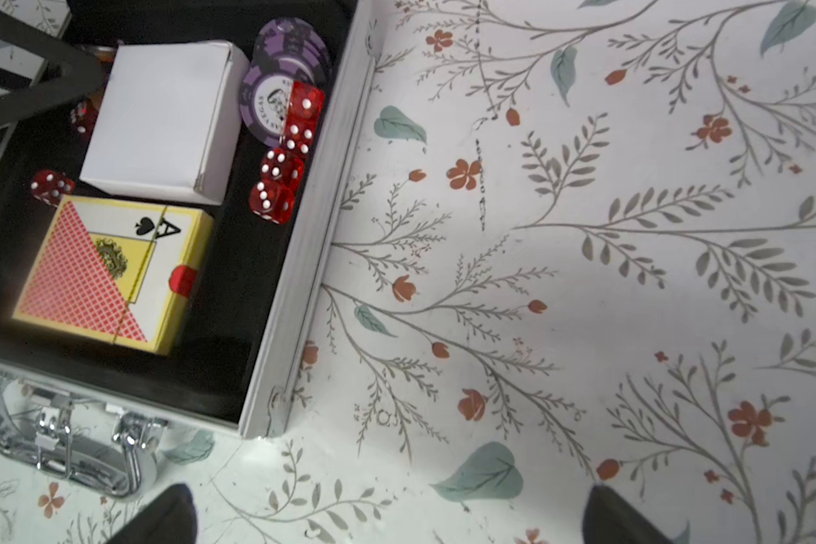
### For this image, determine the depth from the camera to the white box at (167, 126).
21.1cm

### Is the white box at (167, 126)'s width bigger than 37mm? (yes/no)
yes

